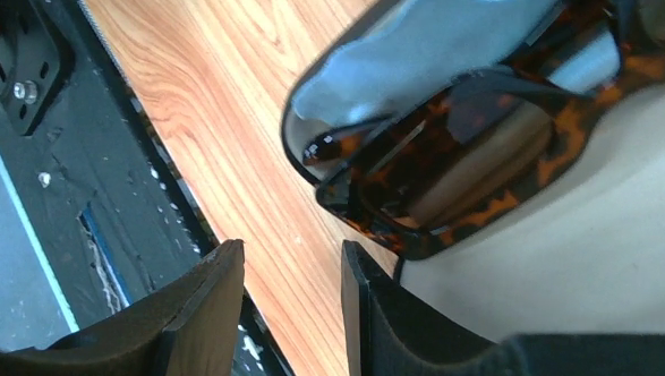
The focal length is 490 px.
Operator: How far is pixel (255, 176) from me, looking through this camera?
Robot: Roughly 205mm.
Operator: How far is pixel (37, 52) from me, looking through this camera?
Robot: Roughly 271mm.
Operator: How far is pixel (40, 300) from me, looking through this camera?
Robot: Roughly 305mm.
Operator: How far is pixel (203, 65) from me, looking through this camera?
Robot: Roughly 215mm.
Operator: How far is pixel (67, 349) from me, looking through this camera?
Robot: Roughly 64mm.
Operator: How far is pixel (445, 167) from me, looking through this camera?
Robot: Roughly 131mm.
